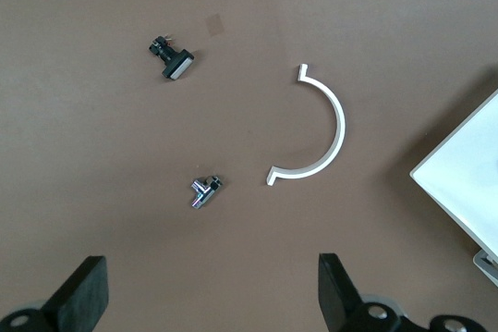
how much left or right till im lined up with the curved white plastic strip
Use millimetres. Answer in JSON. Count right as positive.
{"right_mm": 71}
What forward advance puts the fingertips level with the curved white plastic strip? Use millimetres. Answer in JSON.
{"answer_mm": 393}
